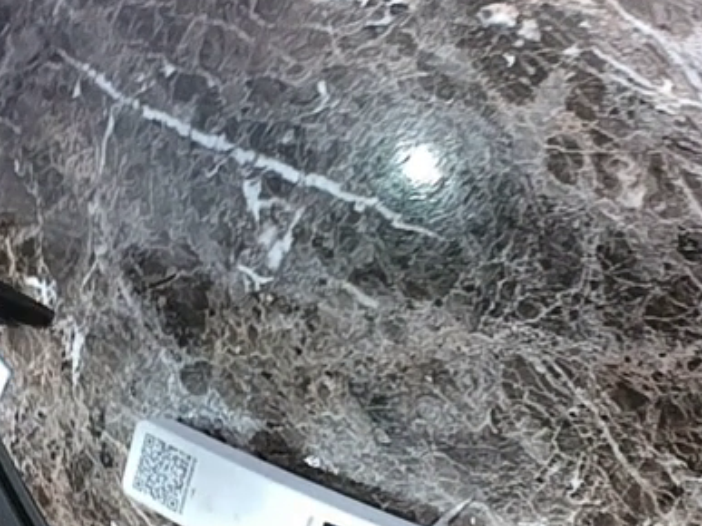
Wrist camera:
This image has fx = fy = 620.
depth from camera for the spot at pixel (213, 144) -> Somewhere near 0.283 meters.
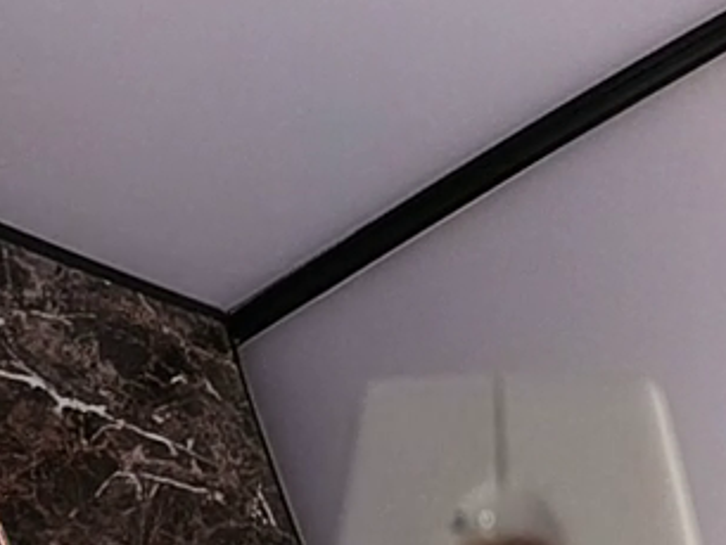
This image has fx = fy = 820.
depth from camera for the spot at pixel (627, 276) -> Somewhere near 0.795 meters.
